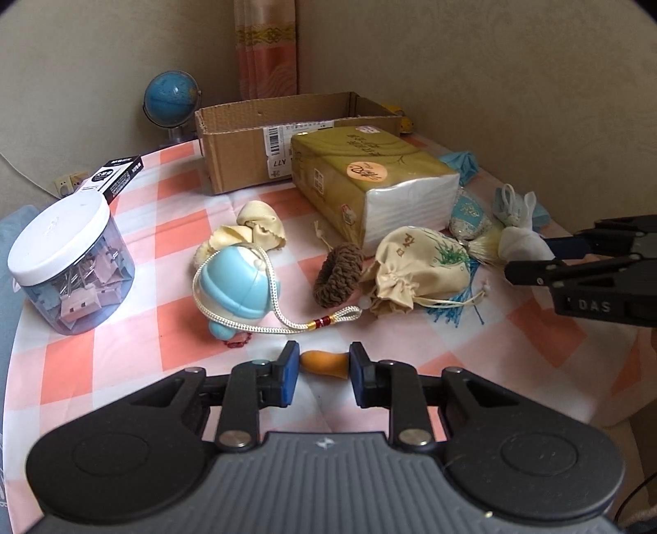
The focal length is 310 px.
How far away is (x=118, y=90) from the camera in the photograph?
0.816 metres

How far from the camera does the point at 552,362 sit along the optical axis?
0.159 metres

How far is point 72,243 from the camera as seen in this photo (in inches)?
5.80

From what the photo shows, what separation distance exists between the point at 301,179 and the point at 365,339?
173mm

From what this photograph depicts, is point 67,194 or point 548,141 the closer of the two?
point 548,141

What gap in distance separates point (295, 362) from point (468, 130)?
41.5cm

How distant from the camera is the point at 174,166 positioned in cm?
37.1

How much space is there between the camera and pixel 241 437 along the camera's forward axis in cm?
6.0

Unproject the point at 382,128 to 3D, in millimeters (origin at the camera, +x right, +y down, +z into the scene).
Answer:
(65, -169, 317)

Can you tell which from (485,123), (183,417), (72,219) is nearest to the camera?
(183,417)

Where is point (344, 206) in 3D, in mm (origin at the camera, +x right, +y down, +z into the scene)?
(15, -52, 224)

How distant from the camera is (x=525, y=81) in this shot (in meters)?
0.259

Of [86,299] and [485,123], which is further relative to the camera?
[485,123]

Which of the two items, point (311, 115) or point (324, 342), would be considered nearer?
point (324, 342)

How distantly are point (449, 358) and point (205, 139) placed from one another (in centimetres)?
27.4

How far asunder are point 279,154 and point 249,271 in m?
0.183

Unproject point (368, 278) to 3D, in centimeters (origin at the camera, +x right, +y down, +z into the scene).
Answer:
(2.5, 0.1, 17.4)

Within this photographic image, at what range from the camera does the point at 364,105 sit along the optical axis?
0.380m

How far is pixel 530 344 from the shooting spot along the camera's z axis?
172 millimetres

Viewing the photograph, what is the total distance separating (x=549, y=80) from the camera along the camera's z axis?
0.229 m

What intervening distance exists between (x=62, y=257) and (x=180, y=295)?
0.306 ft

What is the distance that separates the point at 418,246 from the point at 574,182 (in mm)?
249

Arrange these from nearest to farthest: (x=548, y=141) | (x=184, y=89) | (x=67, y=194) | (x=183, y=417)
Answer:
(x=183, y=417)
(x=548, y=141)
(x=184, y=89)
(x=67, y=194)
